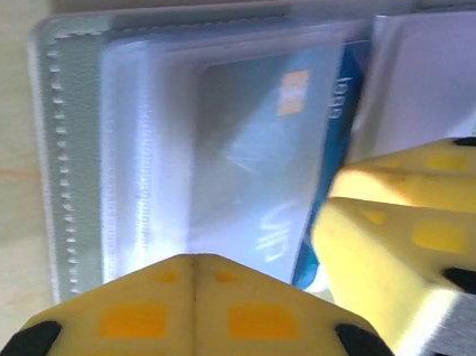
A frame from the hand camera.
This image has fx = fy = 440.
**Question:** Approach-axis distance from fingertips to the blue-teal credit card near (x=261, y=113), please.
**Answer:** Roughly 23 millimeters.

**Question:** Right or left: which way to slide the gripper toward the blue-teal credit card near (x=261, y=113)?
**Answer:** Right.

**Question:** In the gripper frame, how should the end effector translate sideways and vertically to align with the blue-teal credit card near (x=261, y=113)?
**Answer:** Right: 15 millimeters; up: 21 millimeters.

